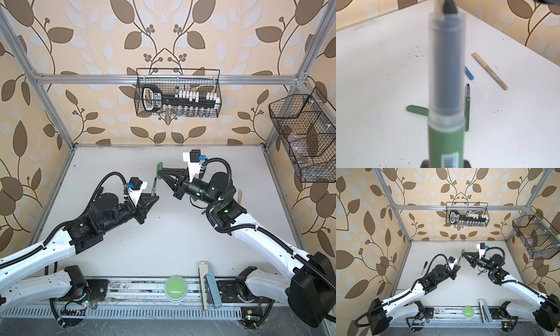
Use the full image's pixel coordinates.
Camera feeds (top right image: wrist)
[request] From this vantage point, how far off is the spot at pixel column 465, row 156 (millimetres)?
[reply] 385
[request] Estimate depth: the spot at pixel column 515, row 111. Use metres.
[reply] 0.47
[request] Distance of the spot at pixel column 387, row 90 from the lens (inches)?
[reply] 18
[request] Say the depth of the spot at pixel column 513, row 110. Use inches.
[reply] 19
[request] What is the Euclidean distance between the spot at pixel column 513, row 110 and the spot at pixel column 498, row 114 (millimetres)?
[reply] 39
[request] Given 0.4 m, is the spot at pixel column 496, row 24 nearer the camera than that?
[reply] Nope.
